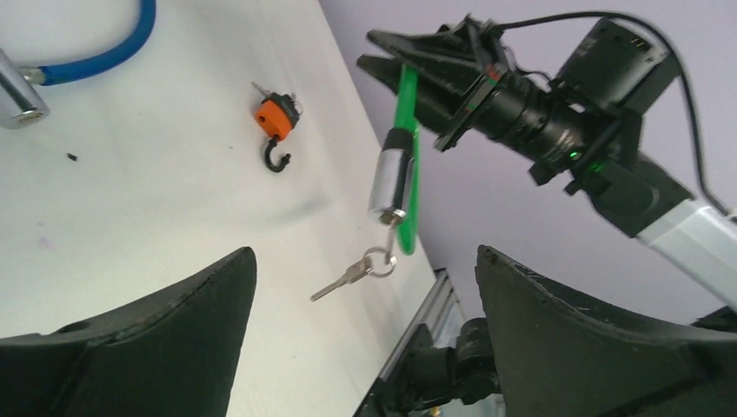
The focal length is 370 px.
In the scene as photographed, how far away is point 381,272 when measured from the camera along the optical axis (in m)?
0.556

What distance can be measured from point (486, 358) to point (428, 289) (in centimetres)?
26.0

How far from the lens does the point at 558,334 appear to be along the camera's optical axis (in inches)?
3.32

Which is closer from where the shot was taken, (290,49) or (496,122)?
(496,122)

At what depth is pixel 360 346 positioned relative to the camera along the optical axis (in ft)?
1.470

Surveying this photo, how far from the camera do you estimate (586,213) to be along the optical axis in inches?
26.26

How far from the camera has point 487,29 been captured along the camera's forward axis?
0.307 metres

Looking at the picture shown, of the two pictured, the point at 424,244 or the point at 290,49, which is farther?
the point at 424,244

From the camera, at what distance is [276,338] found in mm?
342

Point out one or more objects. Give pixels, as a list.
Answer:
- key (345, 279)

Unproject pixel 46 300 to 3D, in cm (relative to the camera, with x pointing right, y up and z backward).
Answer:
(-18.3, -5.1, -20.9)

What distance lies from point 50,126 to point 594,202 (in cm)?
41.1

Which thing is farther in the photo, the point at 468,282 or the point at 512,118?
the point at 468,282

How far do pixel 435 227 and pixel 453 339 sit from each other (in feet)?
0.731

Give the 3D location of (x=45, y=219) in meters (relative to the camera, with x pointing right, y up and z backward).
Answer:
(-0.194, -0.006, -0.221)

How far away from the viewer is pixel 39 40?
0.831ft

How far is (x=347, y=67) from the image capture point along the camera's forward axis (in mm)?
775

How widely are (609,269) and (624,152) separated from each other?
18.58 inches
